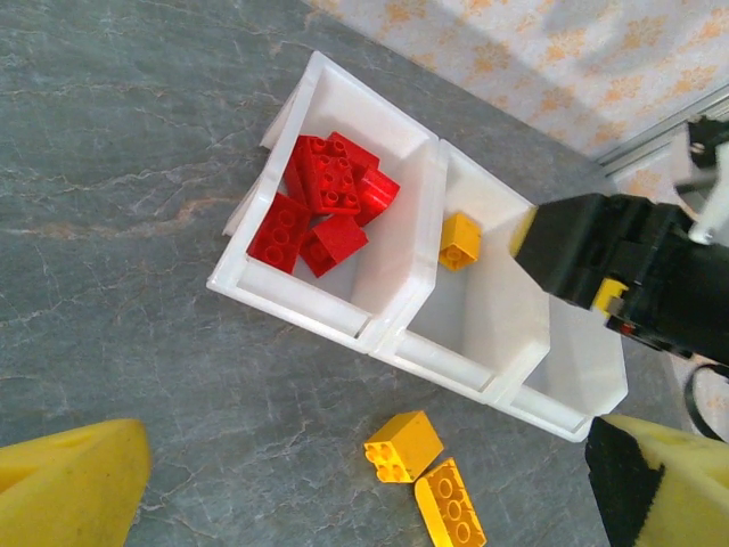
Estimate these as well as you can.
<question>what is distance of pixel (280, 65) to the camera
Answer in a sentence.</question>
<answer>Pixel (280, 65) is at a depth of 41.0cm.</answer>
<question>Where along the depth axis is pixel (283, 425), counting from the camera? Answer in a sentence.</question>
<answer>By my estimate, pixel (283, 425) is 29.3cm from the camera.</answer>
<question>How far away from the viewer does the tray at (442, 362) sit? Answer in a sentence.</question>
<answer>The z-distance from the camera to the tray at (442, 362) is 33.5cm.</answer>
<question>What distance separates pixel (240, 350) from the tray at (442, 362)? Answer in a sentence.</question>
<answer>The distance from pixel (240, 350) to the tray at (442, 362) is 14.7cm.</answer>
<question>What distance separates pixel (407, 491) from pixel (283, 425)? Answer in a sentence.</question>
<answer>The estimated distance from pixel (283, 425) to pixel (407, 491) is 11.0cm.</answer>
